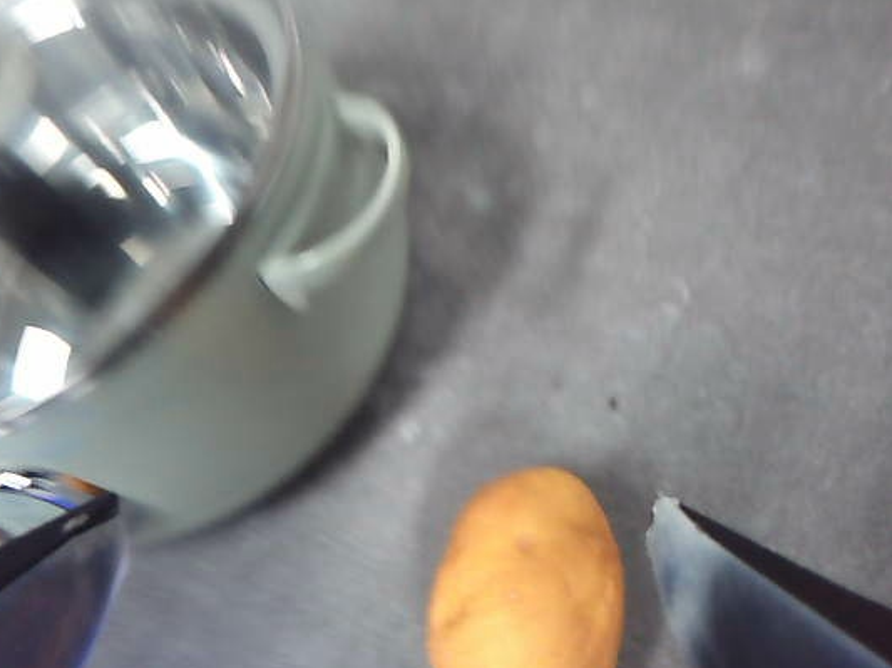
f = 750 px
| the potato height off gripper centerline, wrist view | 79 millimeters down. |
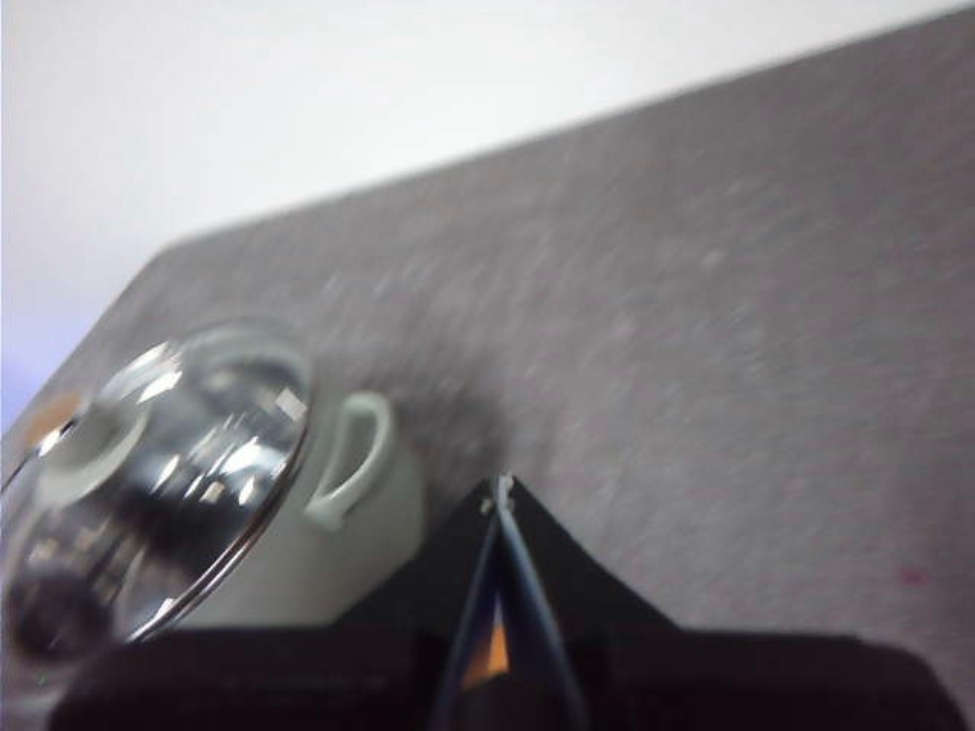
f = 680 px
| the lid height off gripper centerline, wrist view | 172 millimeters down. |
